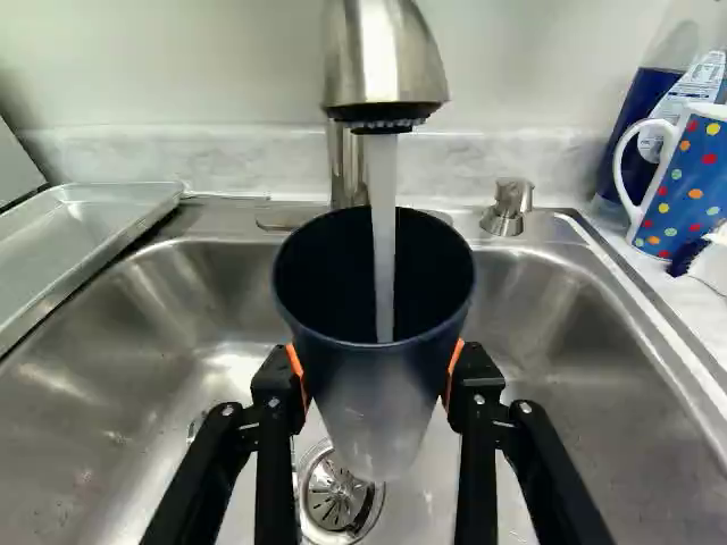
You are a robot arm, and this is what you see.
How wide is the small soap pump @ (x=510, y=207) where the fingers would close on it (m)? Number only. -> 0.04
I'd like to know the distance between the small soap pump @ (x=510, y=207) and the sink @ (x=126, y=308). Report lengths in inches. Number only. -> 18
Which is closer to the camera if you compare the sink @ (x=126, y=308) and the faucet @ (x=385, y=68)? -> faucet
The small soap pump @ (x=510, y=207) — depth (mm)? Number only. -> 322
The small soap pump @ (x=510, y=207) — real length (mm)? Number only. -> 69
